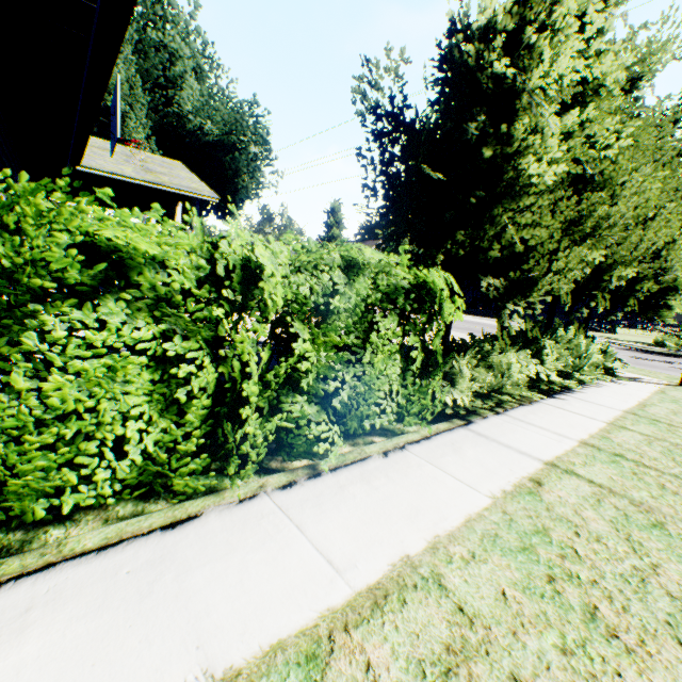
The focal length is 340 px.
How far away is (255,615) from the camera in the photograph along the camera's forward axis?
1.90m

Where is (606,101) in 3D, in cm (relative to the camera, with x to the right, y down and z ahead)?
(413, -372, 530)

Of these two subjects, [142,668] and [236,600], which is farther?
[236,600]

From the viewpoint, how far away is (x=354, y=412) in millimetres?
3584

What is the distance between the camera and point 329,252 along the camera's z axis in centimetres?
314

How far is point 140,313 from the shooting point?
2.29 metres

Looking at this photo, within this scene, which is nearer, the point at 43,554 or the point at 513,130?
the point at 43,554

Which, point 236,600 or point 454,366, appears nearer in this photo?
point 236,600

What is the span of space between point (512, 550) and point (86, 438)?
316 cm

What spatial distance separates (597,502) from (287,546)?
10.1 ft

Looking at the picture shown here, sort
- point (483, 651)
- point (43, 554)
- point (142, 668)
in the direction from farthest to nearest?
point (43, 554)
point (483, 651)
point (142, 668)

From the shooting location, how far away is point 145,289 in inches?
85.5

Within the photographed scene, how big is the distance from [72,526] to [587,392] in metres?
9.26

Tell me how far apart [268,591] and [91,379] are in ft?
5.56

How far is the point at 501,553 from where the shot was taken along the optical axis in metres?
2.56

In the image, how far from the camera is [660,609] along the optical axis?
87.9 inches

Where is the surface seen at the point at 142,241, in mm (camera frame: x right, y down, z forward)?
(-1187, -595, 2037)

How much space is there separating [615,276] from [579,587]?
6.50 metres

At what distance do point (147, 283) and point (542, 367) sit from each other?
7.60m

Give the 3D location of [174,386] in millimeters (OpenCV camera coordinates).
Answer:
(-1253, 340, 2562)

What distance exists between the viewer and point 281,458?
373 cm

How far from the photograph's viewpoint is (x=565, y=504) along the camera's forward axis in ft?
10.8

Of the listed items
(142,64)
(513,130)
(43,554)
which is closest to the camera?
(43,554)
